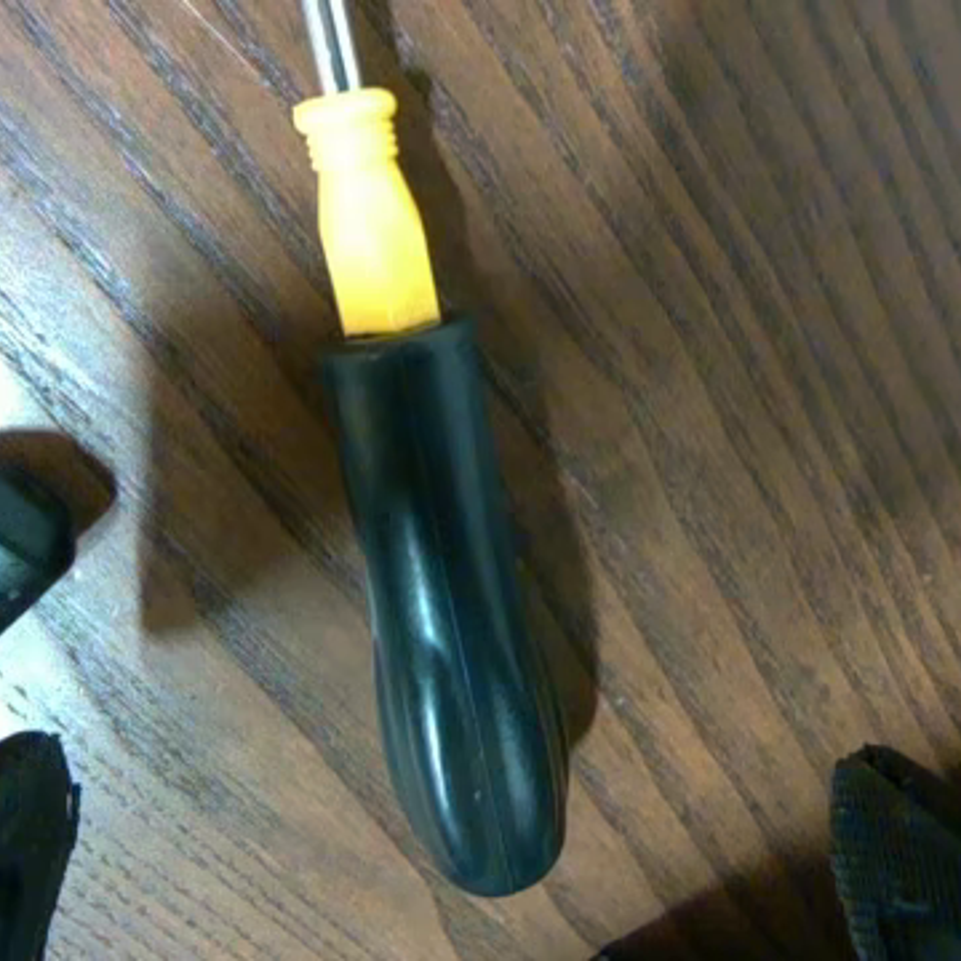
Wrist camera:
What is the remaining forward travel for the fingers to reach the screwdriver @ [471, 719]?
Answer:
0.008 metres forward.
